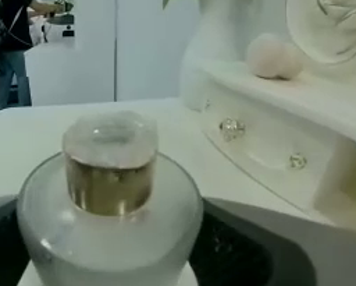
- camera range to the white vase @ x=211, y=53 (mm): 321
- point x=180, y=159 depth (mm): 239
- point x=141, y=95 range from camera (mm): 953
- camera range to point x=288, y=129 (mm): 174
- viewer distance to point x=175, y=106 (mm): 370
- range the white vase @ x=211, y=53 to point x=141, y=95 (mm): 675
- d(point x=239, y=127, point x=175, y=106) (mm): 174
